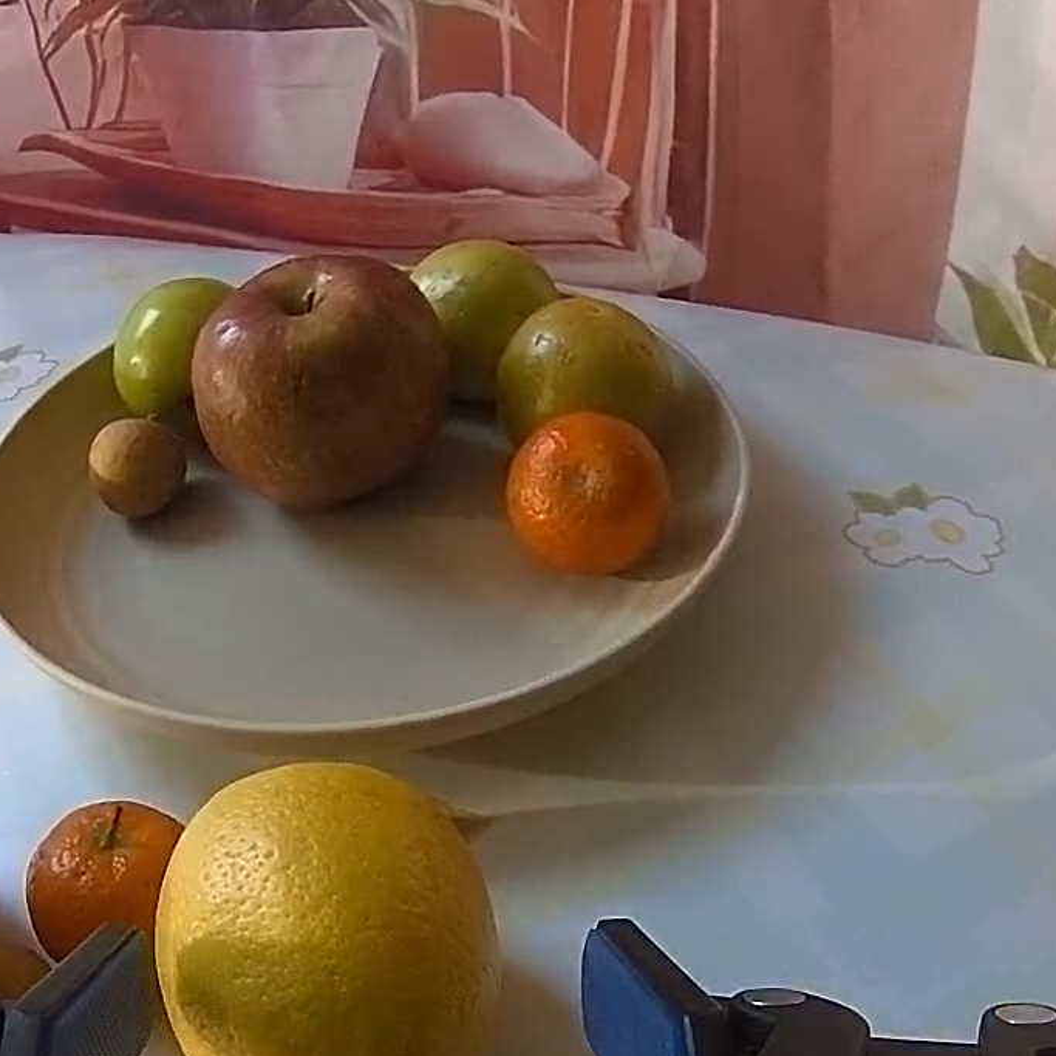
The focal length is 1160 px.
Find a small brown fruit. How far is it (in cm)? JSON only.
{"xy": [139, 467], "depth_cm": 29.4}
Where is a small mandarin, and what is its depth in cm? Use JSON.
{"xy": [101, 880], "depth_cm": 19.9}
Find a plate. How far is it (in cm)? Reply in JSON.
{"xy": [144, 614], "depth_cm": 28.0}
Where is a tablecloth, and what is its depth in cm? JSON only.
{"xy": [1041, 707], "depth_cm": 23.5}
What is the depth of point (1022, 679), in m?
0.241
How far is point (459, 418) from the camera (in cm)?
32.3
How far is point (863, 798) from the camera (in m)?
0.224
